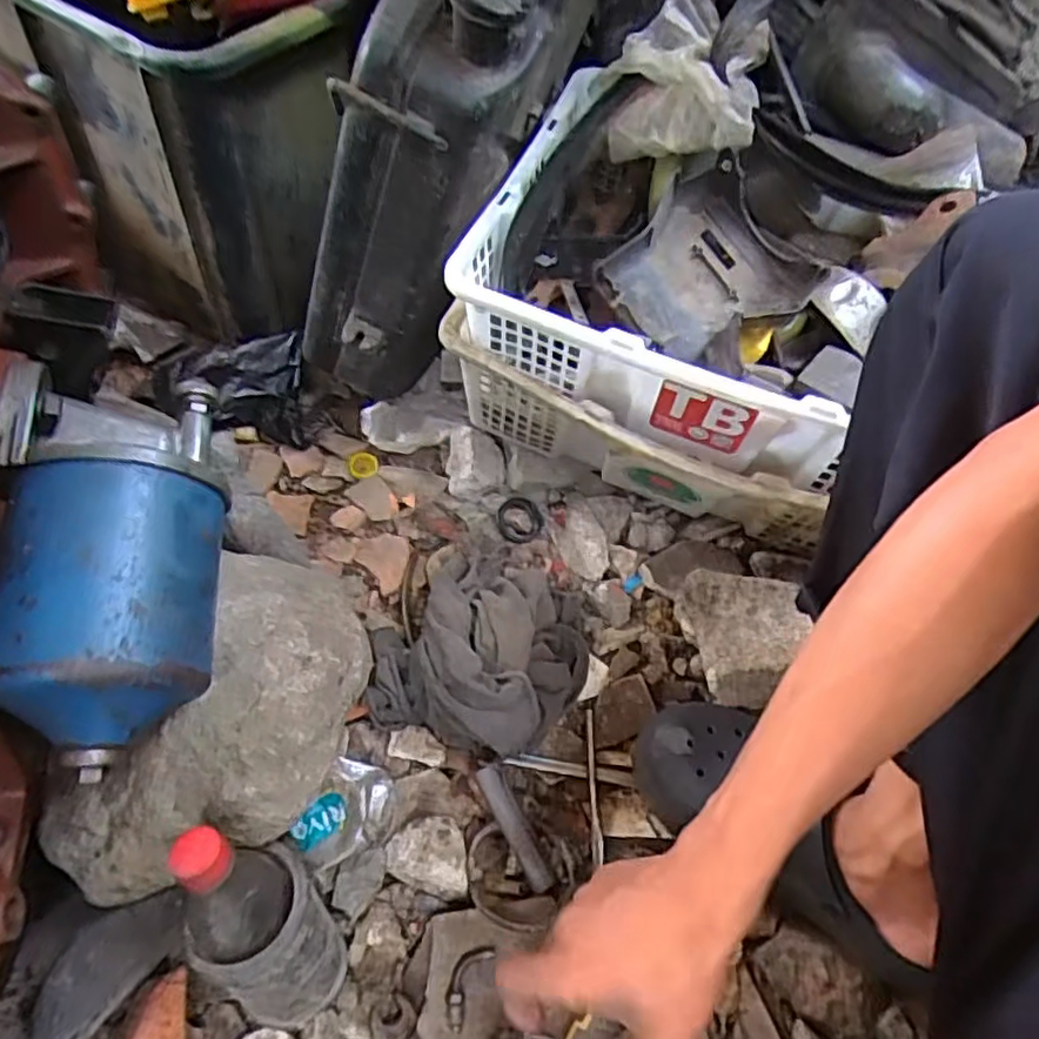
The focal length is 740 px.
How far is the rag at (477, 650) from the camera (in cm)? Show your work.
Opposite edges: (373, 651), (590, 651)
True span ≈ 19.7 cm
Span in the image = 590 - 373 = 217 px
Depth = focal length × true span / span in the image = 740 × 19.7 / 217 = 67.2 cm
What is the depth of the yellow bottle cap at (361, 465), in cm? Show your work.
Opposite edges: (347, 465), (379, 465)
True span ≈ 3.7 cm
Span in the image = 379 - 347 = 32 px
Depth = focal length × true span / span in the image = 740 × 3.7 / 32 = 85.6 cm
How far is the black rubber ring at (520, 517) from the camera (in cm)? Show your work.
Opposite edges: (495, 521), (545, 521)
True span ≈ 5.3 cm
Span in the image = 545 - 495 = 50 px
Depth = focal length × true span / span in the image = 740 × 5.3 / 50 = 78.4 cm
